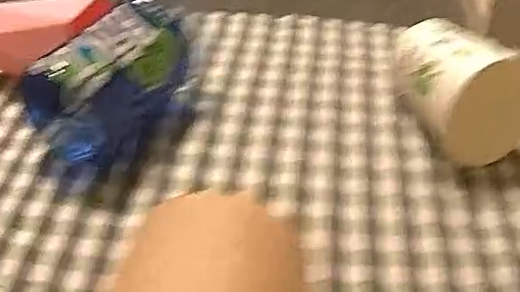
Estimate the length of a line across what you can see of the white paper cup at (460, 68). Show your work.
Physical span: about 9.5 cm
Opposite edges: (425, 20), (517, 144)
Apparent span = sqrt((517 - 425)^2 + (144 - 20)^2) = 154 px
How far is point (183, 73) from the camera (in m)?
0.329
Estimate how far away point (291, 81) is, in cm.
37.8
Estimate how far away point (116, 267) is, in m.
0.253
